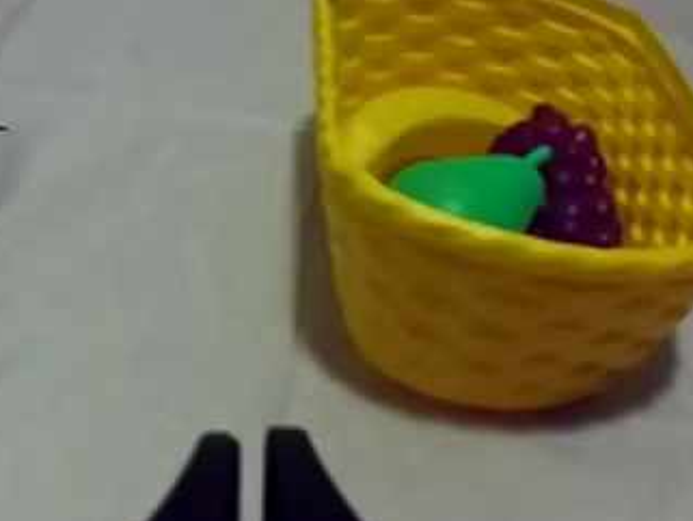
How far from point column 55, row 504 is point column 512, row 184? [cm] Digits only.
22.6
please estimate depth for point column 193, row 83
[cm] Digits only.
47.5
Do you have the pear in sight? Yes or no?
yes
